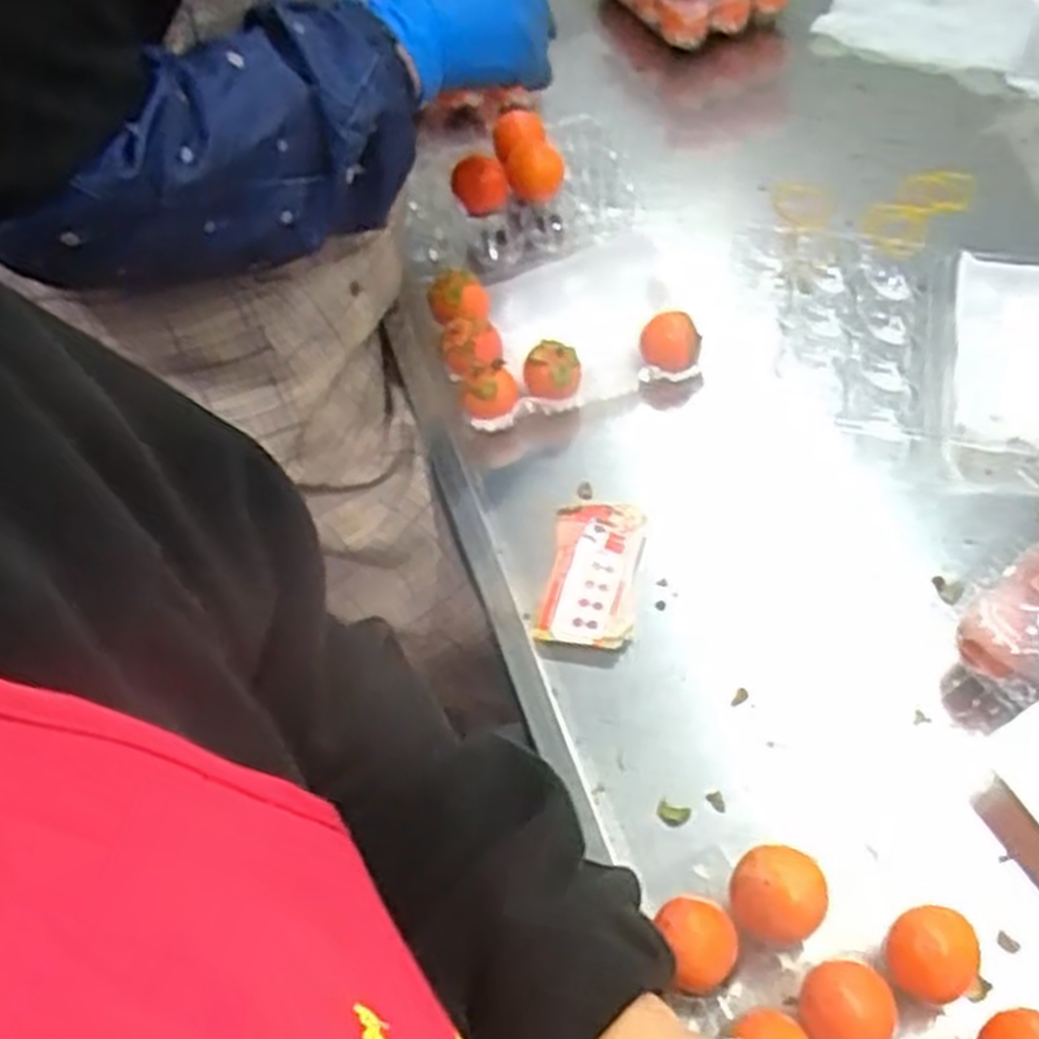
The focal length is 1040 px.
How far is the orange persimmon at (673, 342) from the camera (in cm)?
76.0
